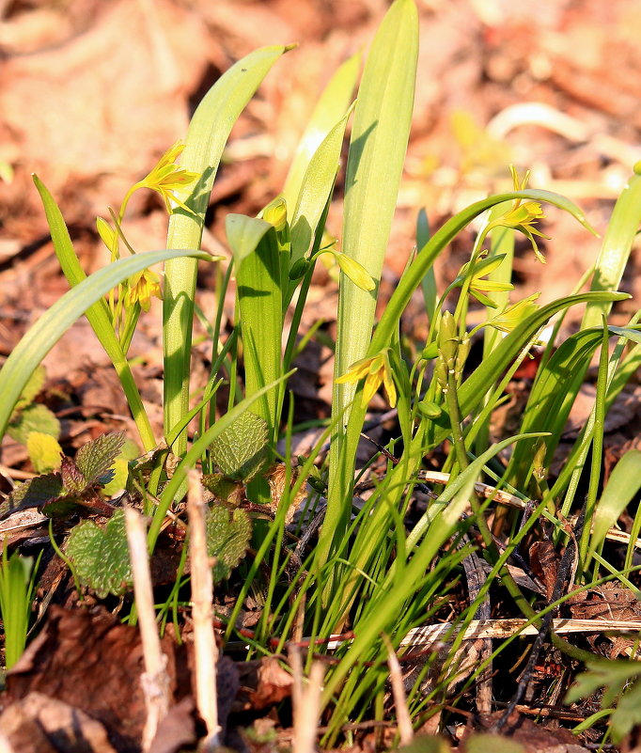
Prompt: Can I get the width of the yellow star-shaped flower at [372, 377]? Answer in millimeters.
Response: 13 mm

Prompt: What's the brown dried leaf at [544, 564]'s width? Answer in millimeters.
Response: 7 mm

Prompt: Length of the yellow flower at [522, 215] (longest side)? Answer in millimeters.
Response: 24 mm

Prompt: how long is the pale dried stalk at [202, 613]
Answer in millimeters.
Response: 55 mm

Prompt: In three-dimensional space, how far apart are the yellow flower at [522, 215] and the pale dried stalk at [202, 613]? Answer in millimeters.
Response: 112 mm

